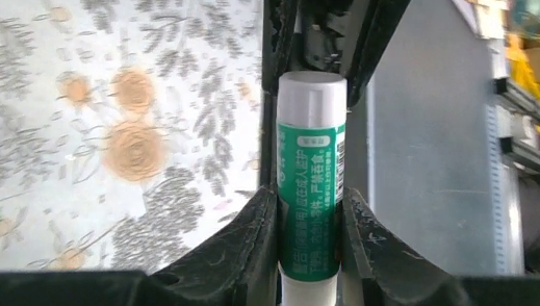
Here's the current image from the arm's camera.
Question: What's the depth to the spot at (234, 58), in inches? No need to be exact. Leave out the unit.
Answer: 15

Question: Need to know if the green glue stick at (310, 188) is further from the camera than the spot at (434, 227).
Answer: no

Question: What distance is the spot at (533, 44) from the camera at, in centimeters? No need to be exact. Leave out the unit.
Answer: 294

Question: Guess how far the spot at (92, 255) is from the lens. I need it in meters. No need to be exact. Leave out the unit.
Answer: 0.29

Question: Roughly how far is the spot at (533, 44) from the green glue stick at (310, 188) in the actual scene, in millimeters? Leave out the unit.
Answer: 3452

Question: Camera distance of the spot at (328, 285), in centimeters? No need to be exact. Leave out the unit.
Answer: 14

